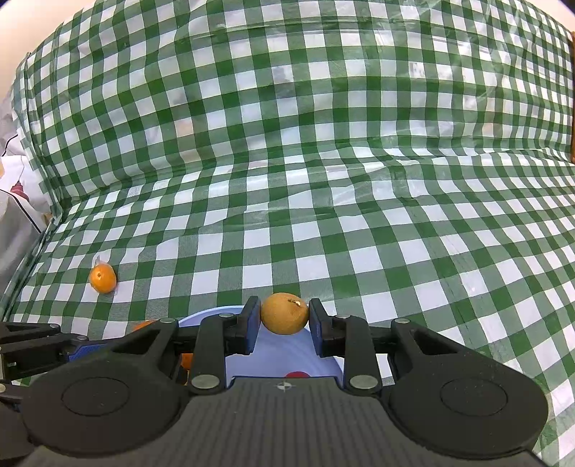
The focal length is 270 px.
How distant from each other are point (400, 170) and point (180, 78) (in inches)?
15.25

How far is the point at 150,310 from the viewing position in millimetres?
279

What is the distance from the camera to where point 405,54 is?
35.2 centimetres

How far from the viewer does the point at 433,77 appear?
1.215 ft

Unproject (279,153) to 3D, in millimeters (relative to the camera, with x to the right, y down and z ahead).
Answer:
(-12, -157, 463)

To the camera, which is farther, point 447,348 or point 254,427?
point 447,348

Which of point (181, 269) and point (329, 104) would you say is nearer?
point (181, 269)

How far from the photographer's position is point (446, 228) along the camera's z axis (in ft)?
1.005

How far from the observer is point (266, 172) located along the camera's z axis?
1.382 feet

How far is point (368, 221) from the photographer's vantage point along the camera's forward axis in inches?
12.94

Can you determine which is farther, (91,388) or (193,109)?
(193,109)

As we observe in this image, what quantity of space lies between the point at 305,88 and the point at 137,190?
0.361 metres

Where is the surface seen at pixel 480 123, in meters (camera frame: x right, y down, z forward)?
(0.405, -0.244, 0.407)

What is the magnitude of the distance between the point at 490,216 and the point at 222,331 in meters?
0.406

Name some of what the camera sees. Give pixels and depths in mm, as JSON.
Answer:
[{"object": "yellowish-brown round fruit", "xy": [284, 313], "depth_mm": 127}, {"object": "wrapped orange", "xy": [102, 278], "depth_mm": 281}]

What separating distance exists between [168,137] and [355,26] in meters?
0.384

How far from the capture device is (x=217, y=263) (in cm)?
31.3

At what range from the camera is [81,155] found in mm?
407
